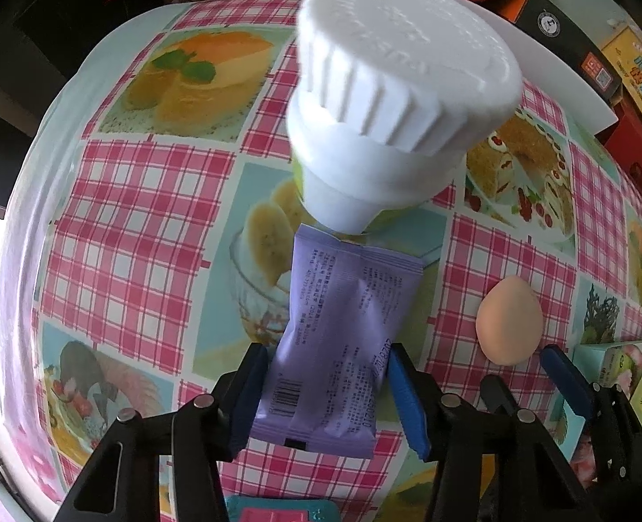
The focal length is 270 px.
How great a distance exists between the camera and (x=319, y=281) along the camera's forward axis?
0.10 m

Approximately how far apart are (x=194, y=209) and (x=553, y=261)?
194 mm

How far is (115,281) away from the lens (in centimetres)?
10.2

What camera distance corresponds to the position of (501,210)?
0.387 feet

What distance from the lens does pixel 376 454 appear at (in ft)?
0.33

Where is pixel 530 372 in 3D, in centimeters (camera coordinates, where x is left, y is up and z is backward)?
(-11.7, -6.0, -10.7)

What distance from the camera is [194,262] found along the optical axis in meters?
0.11

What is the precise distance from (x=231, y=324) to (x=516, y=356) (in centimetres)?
13.7

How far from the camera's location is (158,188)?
10.9cm

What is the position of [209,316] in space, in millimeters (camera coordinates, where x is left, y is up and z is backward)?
(47, -23, -105)

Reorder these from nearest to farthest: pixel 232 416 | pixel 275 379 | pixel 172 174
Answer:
1. pixel 232 416
2. pixel 275 379
3. pixel 172 174

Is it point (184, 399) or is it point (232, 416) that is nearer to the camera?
point (232, 416)

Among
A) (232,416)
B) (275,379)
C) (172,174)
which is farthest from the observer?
(172,174)

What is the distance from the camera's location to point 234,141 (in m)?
0.11

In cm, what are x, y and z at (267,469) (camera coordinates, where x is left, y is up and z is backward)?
(2.5, -9.5, -9.6)

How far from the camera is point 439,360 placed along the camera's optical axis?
4.21 inches

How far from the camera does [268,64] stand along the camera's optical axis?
0.12 meters

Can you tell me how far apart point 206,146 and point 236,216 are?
41 millimetres

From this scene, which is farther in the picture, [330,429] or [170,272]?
[170,272]

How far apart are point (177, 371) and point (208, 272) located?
0.05 meters

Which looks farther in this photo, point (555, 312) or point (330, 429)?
point (555, 312)

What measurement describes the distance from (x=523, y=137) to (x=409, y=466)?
203mm

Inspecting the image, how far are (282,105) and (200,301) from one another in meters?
0.10
